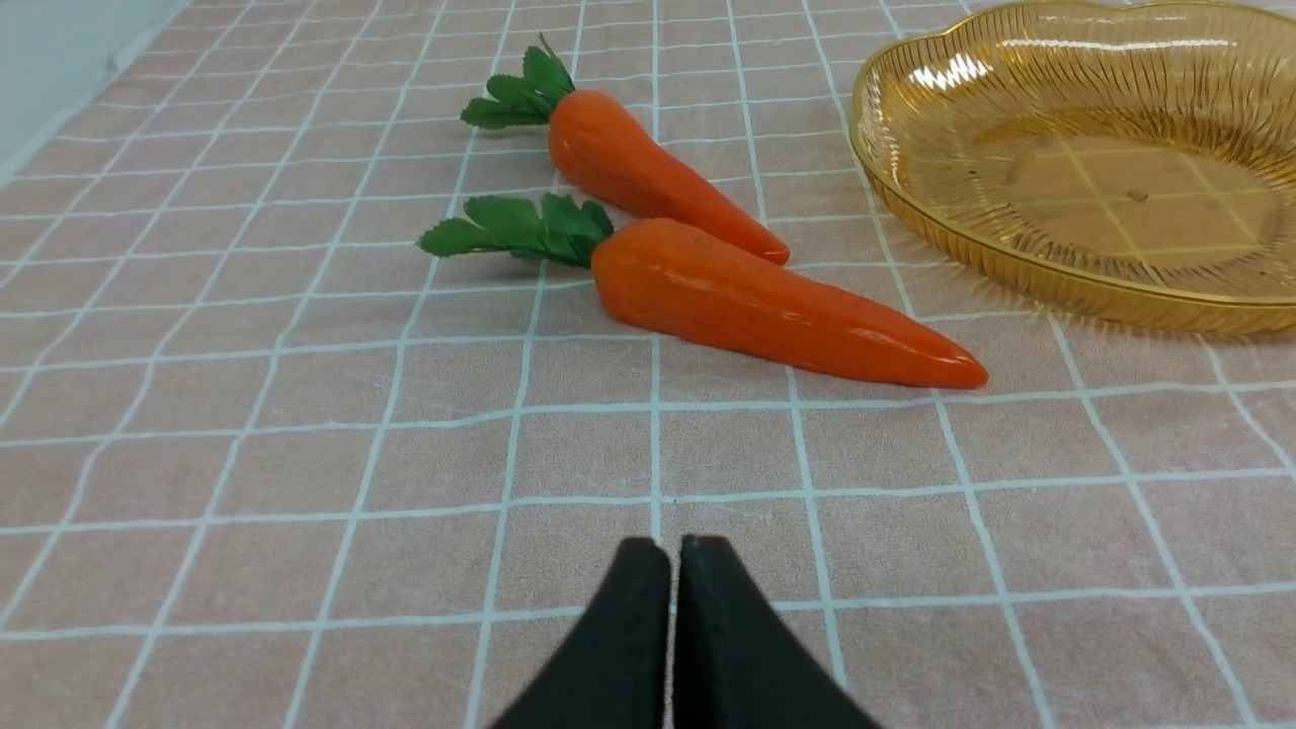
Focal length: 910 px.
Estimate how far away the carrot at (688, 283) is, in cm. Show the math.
Real span: about 20.4 cm
Opposite edges: (465, 216), (986, 373)
Span in pixels = sqrt((986 - 465)^2 + (373 - 216)^2) = 544 px
Depth = focal length * real span / span in pixels = 910 * 20.4 / 544 = 34.1 cm
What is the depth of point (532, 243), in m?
0.361
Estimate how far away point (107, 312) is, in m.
0.383
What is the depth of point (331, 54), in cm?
58.0
